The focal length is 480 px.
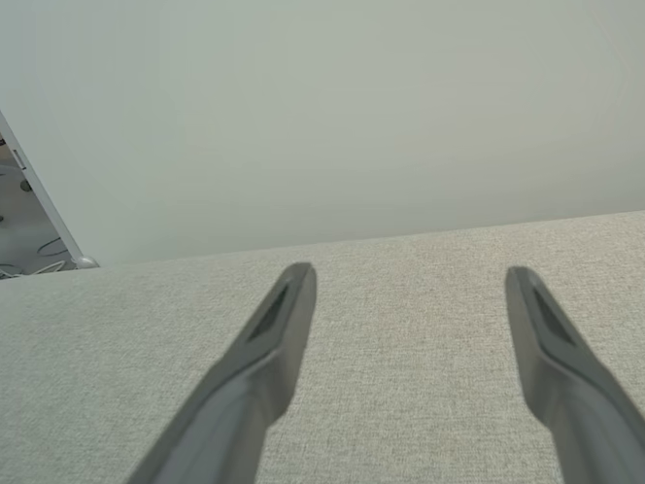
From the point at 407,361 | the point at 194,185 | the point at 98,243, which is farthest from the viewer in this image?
the point at 98,243

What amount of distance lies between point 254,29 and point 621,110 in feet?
1.520

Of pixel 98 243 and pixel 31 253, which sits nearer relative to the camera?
pixel 98 243

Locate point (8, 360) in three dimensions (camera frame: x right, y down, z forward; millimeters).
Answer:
(-255, 96, 426)

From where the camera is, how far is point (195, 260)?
530mm

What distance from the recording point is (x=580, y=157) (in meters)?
0.561

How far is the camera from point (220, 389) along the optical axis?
0.078 metres

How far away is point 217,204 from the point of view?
2.592 feet

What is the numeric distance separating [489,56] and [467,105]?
0.206ft

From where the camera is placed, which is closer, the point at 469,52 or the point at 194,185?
the point at 469,52

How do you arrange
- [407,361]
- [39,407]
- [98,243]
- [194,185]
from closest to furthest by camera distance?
[407,361] < [39,407] < [194,185] < [98,243]

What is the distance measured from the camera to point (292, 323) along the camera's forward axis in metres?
0.094

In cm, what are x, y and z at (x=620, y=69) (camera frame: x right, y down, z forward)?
(33.7, -19.7, 49.5)

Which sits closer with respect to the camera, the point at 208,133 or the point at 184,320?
the point at 184,320

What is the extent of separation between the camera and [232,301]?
0.415 meters

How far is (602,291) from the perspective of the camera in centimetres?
30.4

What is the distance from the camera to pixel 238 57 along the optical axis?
2.119 feet

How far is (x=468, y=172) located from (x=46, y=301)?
1.662 feet

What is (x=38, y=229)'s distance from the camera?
211.4 centimetres

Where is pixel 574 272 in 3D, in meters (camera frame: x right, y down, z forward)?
(0.185, 0.023, 0.330)

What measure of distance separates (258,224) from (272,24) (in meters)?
0.304

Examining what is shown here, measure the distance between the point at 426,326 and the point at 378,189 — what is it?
1.268 ft

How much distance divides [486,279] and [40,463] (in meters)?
0.311
